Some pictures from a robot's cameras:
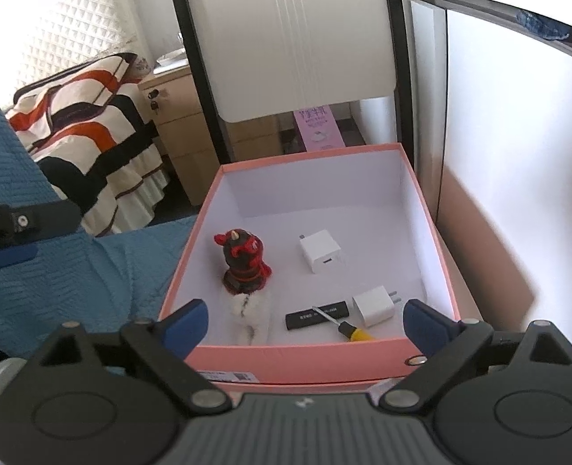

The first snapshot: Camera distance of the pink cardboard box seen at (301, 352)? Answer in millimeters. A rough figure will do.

286 mm.

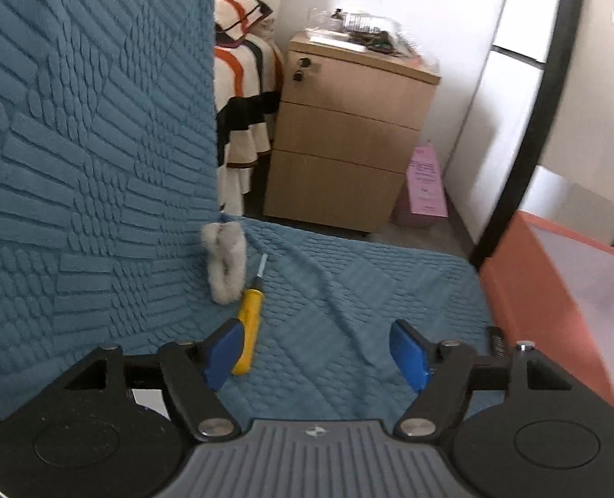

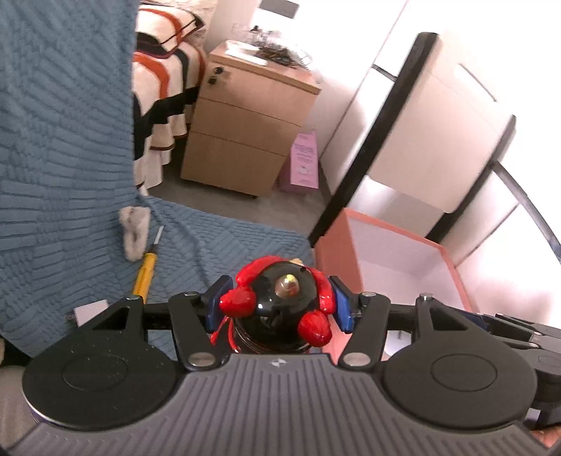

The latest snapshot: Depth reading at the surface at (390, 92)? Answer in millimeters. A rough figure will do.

394 mm.

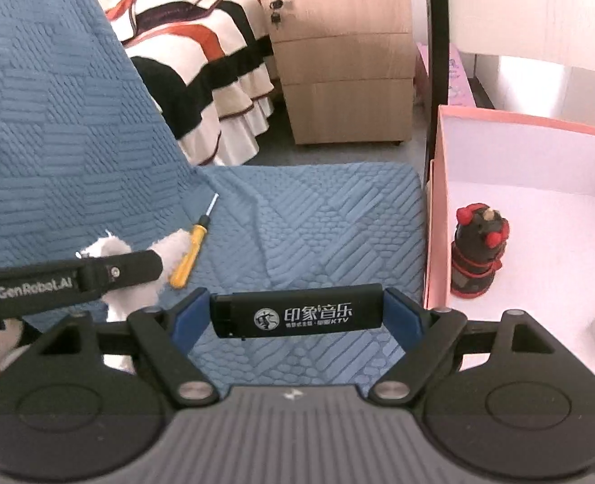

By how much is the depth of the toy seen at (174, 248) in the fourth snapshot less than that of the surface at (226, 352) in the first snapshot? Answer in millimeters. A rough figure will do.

86 mm.

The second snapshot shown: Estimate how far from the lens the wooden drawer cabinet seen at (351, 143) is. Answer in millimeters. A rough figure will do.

936 mm.

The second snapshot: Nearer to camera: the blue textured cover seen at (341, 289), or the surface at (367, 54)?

The blue textured cover seen at (341, 289).

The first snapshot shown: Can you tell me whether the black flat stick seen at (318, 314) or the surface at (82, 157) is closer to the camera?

The black flat stick seen at (318, 314).

